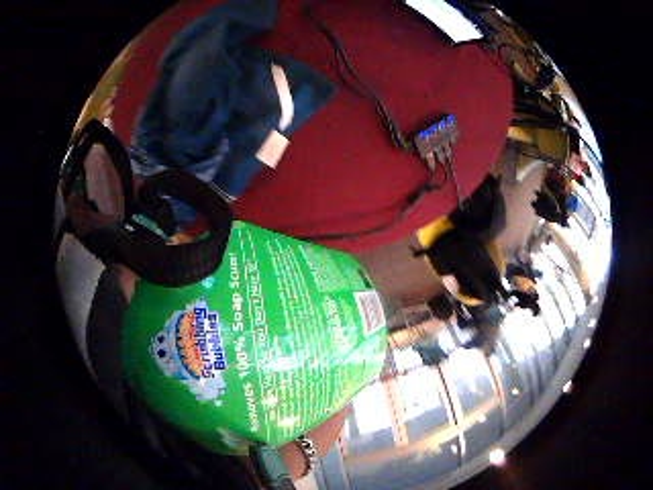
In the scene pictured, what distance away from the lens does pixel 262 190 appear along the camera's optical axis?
0.702ft

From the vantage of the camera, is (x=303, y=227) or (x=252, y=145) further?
(x=303, y=227)

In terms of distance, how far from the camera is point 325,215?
0.832ft

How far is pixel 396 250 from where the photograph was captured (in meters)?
1.460

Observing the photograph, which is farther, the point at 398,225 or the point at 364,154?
the point at 398,225

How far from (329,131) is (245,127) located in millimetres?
103

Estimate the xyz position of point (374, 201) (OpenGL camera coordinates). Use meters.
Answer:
(0.071, 0.058, -0.246)

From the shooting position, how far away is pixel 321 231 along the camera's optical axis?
0.273 m

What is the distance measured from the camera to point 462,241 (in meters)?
0.646

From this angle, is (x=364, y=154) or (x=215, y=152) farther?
(x=364, y=154)

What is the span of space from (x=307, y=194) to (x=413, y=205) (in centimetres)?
18.7

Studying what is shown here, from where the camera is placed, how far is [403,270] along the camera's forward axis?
166.9 centimetres

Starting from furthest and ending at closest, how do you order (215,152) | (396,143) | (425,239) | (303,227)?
1. (425,239)
2. (303,227)
3. (396,143)
4. (215,152)

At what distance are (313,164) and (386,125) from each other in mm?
116

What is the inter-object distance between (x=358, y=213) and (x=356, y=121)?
0.142 meters

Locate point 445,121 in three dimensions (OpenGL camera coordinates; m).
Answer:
(0.169, 0.170, -0.156)

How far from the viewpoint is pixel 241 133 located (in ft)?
0.459

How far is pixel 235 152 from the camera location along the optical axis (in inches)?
5.98

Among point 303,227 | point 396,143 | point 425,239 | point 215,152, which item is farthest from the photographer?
point 425,239

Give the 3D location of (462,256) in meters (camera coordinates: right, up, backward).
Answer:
(0.673, -0.104, -0.634)

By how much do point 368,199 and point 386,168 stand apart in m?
0.057

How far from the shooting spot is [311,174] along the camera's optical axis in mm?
209

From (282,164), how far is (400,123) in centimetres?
17.7
